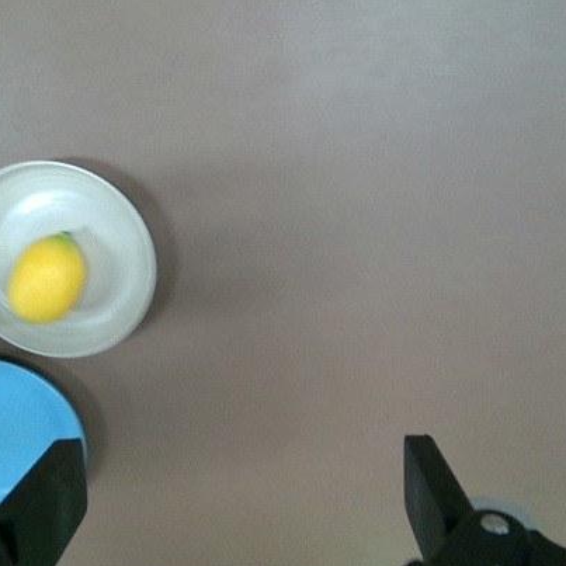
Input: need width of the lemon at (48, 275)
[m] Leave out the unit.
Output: 0.081
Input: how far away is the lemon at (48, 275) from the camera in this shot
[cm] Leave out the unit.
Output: 48.8
